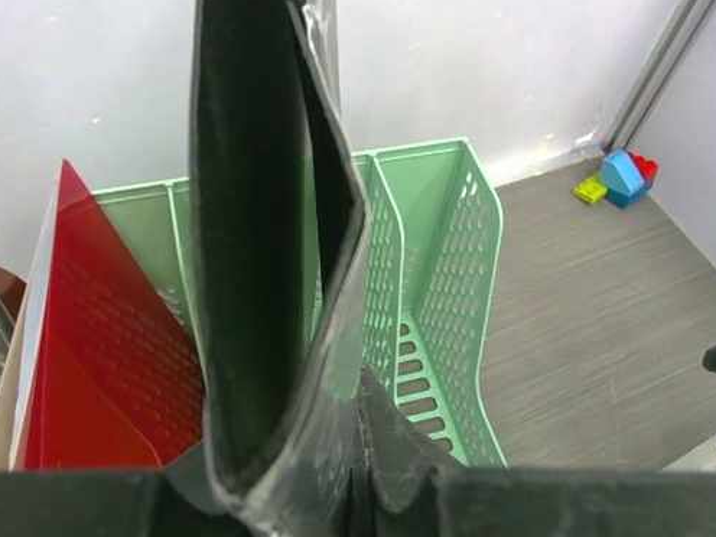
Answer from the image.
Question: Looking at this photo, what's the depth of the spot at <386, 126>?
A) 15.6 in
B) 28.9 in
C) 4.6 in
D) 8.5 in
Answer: B

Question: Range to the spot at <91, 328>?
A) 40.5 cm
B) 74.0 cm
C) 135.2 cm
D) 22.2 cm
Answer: A

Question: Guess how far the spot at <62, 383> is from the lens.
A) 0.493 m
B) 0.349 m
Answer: B

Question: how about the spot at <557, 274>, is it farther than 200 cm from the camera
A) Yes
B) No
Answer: B

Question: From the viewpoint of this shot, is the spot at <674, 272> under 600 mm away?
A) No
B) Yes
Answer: A

